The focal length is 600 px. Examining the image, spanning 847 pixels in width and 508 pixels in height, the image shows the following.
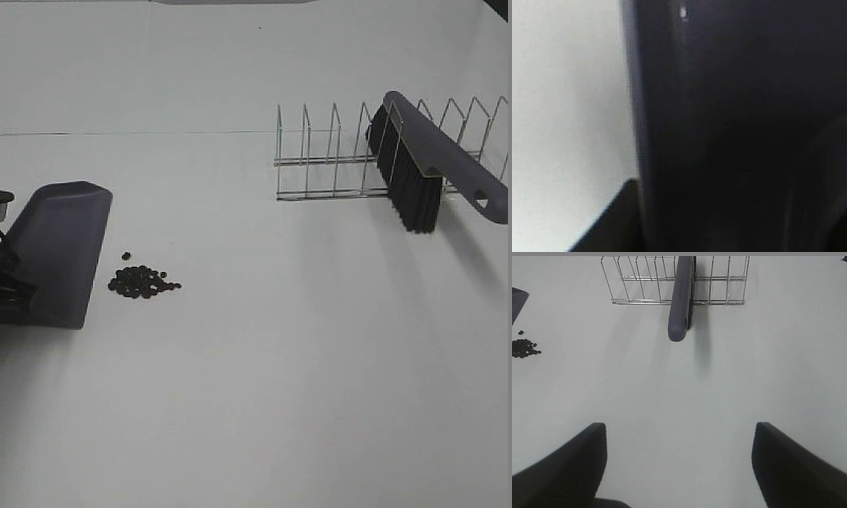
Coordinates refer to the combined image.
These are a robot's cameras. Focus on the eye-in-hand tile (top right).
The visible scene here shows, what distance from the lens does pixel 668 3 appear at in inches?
4.11

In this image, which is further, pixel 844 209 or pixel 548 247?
pixel 548 247

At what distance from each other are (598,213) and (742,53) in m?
0.046

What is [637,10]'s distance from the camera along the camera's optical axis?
10.6 cm

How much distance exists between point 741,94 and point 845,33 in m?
0.022

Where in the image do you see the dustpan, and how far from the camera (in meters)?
[745, 103], 0.110 meters

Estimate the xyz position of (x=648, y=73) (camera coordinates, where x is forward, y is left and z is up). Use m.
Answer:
(0.110, 0.006, 0.010)

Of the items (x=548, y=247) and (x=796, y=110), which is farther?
(x=548, y=247)

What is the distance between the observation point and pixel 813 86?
4.20 inches

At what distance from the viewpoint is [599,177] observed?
12.4 cm

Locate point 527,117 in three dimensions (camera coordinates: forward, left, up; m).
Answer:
(0.121, 0.029, 0.002)

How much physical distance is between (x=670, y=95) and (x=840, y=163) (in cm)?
3.4

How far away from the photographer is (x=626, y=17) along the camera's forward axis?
0.107 meters

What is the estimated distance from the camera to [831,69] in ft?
0.344

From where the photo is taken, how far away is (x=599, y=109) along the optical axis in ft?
0.384

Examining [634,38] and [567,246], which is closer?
[634,38]

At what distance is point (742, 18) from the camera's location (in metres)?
0.104

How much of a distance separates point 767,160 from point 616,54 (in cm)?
3.4
